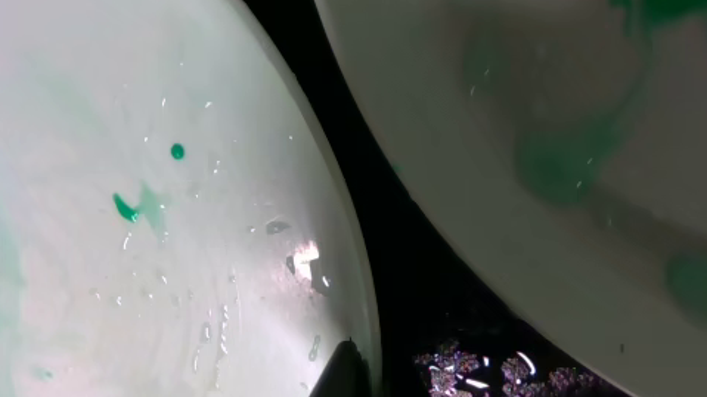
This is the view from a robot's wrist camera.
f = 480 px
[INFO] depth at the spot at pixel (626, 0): 6.9 cm.
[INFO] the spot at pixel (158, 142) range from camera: 9.0 cm.
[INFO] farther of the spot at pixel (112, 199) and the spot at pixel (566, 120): The spot at pixel (112, 199).
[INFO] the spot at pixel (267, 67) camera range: 8.1 cm.
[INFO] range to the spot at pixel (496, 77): 7.1 cm.
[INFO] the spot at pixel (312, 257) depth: 8.8 cm.
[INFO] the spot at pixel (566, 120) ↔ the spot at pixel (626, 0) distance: 1.9 cm.
